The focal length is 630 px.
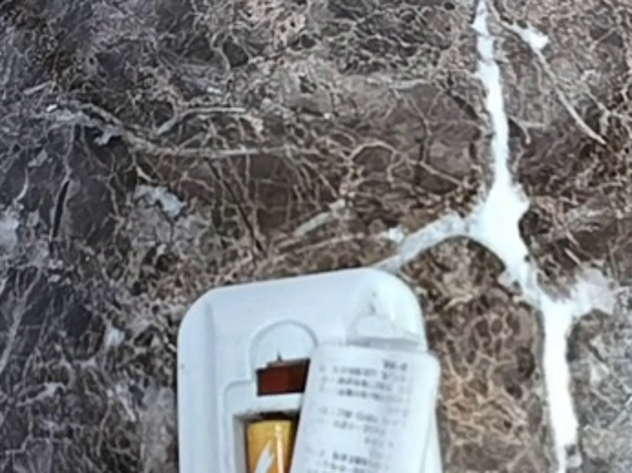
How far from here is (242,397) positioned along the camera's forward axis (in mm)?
111

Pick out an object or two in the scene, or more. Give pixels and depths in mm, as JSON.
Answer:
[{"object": "white remote control", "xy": [232, 357], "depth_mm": 116}]

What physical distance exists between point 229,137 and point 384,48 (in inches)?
1.92

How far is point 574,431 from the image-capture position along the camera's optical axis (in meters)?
0.114

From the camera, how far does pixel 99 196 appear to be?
6.41 inches

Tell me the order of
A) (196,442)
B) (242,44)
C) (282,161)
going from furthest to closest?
(242,44) → (282,161) → (196,442)

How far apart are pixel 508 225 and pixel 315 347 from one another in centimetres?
5.5

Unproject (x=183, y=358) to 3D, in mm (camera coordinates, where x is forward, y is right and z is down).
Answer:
(120, -26, 24)

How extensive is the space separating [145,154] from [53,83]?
5.2 centimetres

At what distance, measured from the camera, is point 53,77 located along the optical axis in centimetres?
18.9

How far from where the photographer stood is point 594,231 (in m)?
0.132

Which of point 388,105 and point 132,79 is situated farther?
point 132,79

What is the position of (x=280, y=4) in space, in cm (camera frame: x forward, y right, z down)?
(18.2, -1.1, -7.1)

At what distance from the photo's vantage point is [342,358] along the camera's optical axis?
0.101 m

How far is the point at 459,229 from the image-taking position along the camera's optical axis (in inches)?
5.46

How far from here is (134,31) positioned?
7.47 inches

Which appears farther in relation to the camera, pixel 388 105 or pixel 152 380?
pixel 388 105

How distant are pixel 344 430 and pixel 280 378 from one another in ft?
0.060
